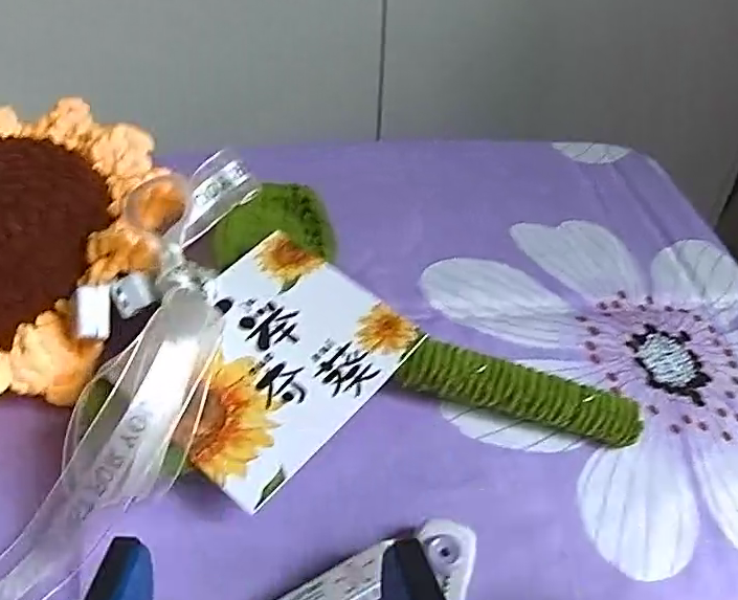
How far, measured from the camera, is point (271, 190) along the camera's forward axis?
0.350 metres

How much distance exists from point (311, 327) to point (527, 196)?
21.2cm

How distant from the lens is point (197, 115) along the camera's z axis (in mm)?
625

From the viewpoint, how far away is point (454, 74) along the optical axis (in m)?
0.656

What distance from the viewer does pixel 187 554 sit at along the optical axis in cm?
22.8

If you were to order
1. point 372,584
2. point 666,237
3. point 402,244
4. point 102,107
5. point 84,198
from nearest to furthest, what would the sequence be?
point 372,584
point 84,198
point 402,244
point 666,237
point 102,107

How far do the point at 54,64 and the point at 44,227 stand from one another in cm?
36.7

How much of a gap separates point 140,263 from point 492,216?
0.736 ft

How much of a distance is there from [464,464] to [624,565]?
0.084m

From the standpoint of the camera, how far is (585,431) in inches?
10.97

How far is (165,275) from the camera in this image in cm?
26.5

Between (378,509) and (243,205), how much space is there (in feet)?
0.551

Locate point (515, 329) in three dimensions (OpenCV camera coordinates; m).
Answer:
(0.076, 0.014, 0.330)

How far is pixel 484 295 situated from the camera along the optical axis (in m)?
0.348

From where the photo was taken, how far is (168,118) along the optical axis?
2.025 feet

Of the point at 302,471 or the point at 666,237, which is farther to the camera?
the point at 666,237

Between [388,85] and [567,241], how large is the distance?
1.096ft

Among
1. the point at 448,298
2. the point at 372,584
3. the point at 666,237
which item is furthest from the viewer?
the point at 666,237

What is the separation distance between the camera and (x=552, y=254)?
1.244 ft

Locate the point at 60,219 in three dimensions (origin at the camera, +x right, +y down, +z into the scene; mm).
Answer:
(-144, -42, 278)

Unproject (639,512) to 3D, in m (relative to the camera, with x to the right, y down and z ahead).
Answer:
(0.123, 0.089, 0.259)

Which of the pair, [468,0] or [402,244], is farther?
[468,0]

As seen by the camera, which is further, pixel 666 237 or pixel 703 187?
pixel 703 187
